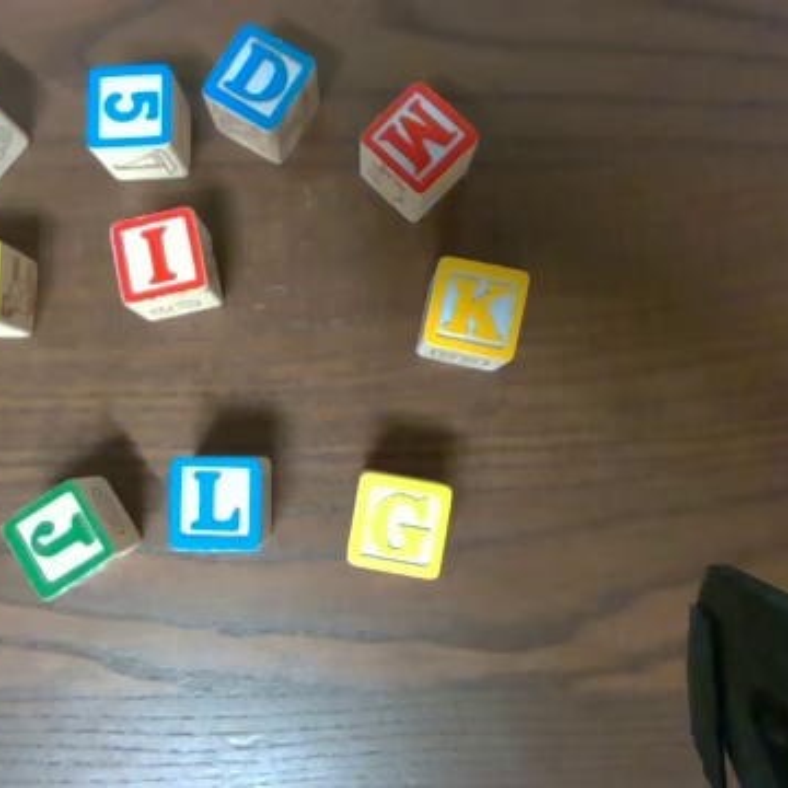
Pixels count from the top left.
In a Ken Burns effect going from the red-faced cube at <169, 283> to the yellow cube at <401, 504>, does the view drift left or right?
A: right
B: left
A: right
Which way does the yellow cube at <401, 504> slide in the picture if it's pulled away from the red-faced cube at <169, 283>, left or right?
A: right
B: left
A: right
